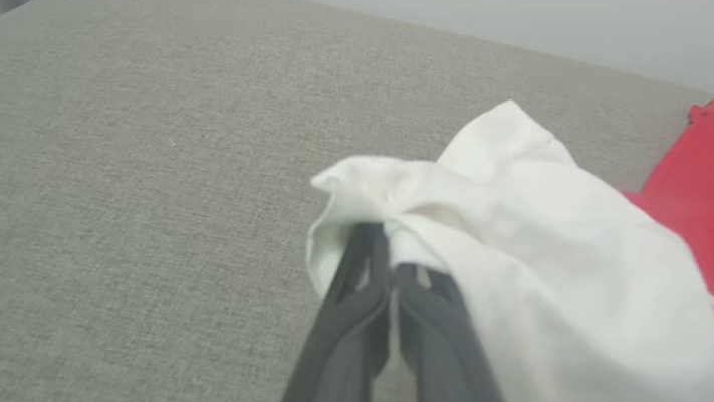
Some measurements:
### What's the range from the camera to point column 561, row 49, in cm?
Estimated at 59.8 centimetres.

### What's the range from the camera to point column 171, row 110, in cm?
Estimated at 28.5 centimetres.

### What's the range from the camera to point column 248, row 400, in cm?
Estimated at 17.6 centimetres.

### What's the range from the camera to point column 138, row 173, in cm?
Estimated at 24.6 centimetres.

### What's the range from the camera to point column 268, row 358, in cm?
Estimated at 18.6 centimetres.

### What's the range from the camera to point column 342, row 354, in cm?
Estimated at 7.0 centimetres.

